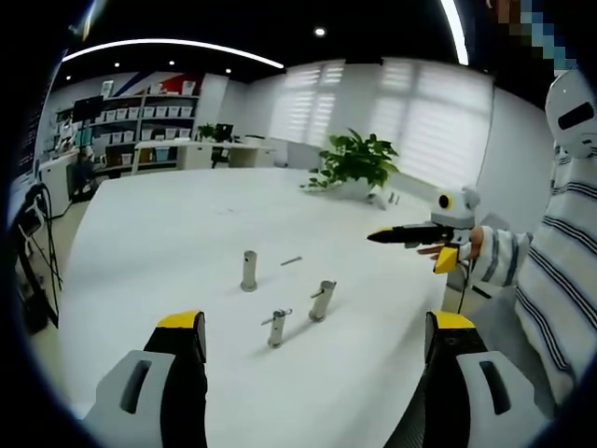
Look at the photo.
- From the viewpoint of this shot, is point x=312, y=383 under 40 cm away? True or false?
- True.
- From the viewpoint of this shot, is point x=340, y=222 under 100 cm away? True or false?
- True.
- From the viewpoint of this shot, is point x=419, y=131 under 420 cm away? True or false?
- True.
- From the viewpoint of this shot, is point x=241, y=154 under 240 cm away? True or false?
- False.
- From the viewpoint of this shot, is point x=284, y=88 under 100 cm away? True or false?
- False.
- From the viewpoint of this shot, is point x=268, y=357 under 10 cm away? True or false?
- False.
